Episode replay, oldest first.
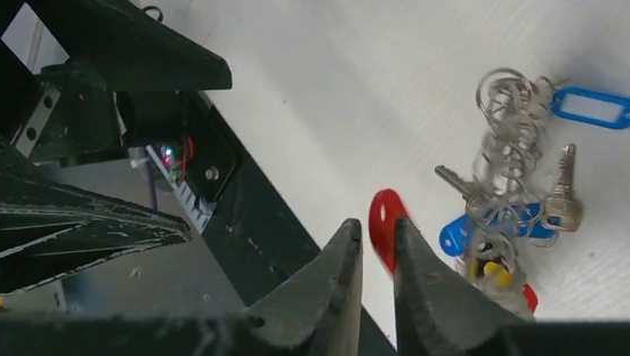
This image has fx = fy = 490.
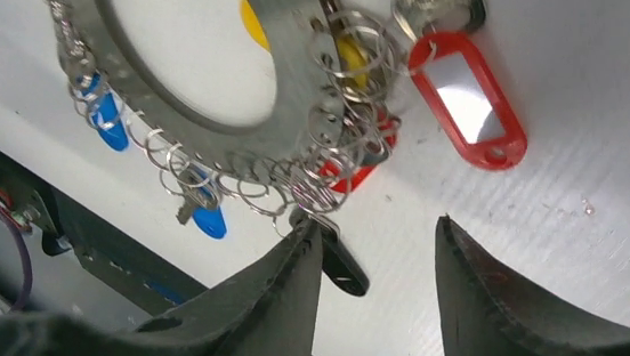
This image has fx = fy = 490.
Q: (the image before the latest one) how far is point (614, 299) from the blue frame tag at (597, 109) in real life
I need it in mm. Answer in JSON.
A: {"result_mm": 112}
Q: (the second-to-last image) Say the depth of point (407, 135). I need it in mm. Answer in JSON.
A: {"result_mm": 345}
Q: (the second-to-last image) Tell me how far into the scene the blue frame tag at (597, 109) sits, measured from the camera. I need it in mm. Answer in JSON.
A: {"result_mm": 257}
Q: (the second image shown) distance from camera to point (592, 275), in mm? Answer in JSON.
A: {"result_mm": 154}
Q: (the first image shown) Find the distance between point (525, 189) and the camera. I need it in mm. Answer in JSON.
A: {"result_mm": 287}
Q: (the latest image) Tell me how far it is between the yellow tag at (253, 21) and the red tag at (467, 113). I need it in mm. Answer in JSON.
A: {"result_mm": 79}
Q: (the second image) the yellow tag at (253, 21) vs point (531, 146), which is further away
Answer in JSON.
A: {"result": "yellow tag at (253, 21)"}
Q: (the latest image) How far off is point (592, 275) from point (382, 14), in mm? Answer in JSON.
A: {"result_mm": 109}
